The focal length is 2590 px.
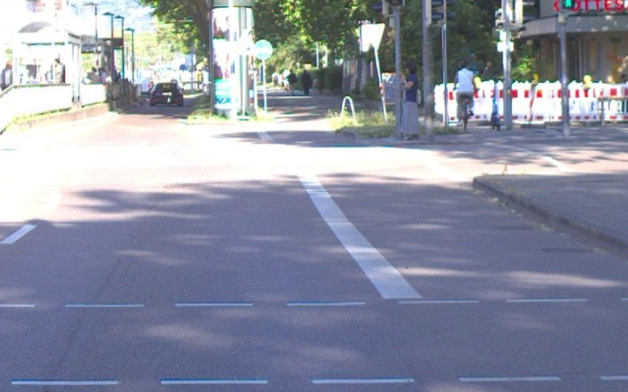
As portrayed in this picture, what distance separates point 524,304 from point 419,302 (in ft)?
2.29

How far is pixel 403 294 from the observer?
58.1 ft

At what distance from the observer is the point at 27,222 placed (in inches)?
1062

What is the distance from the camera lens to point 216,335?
14.9m

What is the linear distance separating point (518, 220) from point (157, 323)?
12196mm

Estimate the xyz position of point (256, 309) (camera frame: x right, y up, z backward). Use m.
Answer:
(-0.36, -0.72, -16.48)

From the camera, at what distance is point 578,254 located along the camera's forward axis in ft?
72.9

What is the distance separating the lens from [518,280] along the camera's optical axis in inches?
748

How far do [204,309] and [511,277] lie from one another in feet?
11.5

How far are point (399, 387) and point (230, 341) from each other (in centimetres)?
221

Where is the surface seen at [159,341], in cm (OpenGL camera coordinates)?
(-87, -81, -1448)

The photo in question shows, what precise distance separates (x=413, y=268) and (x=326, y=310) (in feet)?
12.9

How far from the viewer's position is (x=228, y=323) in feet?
50.9

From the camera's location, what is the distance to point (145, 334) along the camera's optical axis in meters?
14.9

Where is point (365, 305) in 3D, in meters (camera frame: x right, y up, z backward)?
(0.33, -0.70, -16.76)

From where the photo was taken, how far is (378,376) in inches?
507

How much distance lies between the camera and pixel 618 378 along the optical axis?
41.9 ft

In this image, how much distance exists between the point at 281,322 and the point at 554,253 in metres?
7.09
